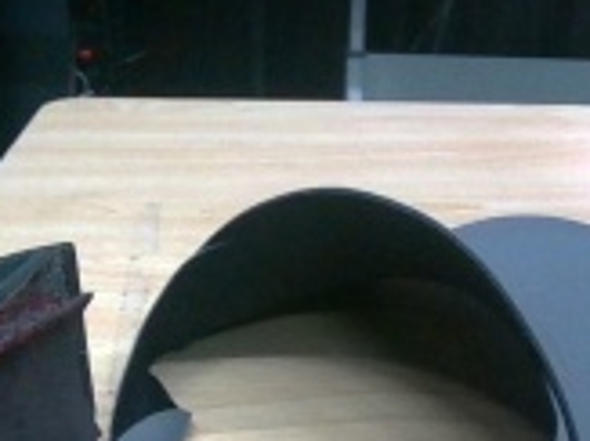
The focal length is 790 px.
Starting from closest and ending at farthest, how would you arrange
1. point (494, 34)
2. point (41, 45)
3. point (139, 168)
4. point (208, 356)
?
1. point (208, 356)
2. point (139, 168)
3. point (41, 45)
4. point (494, 34)

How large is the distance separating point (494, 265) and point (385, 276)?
2.01 inches

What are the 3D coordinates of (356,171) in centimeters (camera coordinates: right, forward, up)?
(3.4, 41.5, 2.5)

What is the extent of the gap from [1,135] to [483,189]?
4.270 ft

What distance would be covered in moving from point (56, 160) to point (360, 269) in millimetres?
219

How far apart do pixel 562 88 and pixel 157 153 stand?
1552mm

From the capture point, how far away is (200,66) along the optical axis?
1799 mm

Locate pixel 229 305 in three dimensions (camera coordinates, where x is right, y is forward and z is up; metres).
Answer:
(-0.020, 0.254, -0.027)

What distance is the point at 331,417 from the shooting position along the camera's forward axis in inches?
8.87

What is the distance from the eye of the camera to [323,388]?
0.237 meters

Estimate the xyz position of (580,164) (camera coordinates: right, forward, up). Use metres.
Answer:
(0.163, 0.431, 0.032)

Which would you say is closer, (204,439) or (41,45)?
(204,439)

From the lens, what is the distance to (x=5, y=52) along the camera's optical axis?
57.16 inches

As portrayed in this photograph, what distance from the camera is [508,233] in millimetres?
261

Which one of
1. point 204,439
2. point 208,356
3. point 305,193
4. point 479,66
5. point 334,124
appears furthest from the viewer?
point 479,66

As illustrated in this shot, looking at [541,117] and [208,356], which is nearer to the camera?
[208,356]

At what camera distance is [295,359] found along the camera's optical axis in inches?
9.94

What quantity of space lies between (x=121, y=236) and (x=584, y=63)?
1.660 meters

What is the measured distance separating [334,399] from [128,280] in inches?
4.15

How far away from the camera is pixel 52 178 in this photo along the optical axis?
0.394m

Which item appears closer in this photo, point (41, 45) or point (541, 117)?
point (541, 117)

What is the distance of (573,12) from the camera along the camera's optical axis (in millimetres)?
1963

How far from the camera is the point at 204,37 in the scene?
1.765 m
